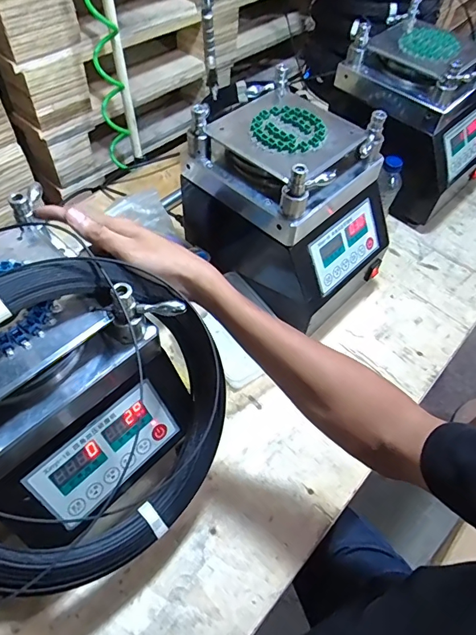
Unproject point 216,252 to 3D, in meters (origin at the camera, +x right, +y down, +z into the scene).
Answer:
(-0.040, -0.121, 0.797)

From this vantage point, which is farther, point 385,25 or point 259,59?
point 259,59

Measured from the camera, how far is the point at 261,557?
1.769ft

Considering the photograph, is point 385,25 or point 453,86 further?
point 385,25

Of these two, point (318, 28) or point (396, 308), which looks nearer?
point (396, 308)

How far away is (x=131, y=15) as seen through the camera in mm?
874

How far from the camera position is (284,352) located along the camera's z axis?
1.345 feet

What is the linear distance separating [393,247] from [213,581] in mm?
679

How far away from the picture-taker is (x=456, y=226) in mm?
914

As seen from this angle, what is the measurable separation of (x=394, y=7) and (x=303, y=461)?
0.964 m

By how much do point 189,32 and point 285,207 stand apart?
78.5cm

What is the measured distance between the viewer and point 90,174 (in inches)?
38.94

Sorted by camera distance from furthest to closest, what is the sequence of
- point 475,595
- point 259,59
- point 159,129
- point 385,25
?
1. point 259,59
2. point 159,129
3. point 385,25
4. point 475,595

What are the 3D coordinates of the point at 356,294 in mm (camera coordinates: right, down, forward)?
(215, -42, 771)

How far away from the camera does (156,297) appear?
436 mm

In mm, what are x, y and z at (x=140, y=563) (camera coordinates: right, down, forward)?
(-120, 303, 526)

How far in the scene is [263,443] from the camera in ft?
2.044

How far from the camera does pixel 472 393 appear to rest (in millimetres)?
1600

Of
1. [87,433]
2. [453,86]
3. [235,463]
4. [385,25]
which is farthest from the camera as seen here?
[385,25]

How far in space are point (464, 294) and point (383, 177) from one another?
0.894 ft

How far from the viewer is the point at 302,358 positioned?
40.8cm

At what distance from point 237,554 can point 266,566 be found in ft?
0.126

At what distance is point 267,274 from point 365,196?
0.729 ft
